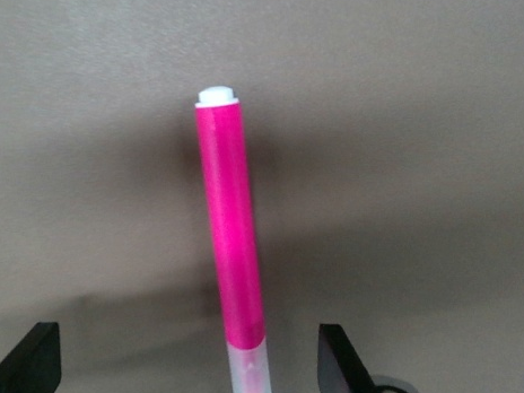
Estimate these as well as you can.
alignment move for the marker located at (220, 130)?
Needs 1.1 cm to the right and 7.6 cm up to point at the marker.
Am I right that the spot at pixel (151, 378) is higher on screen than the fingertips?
No.
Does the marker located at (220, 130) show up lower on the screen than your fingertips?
No.
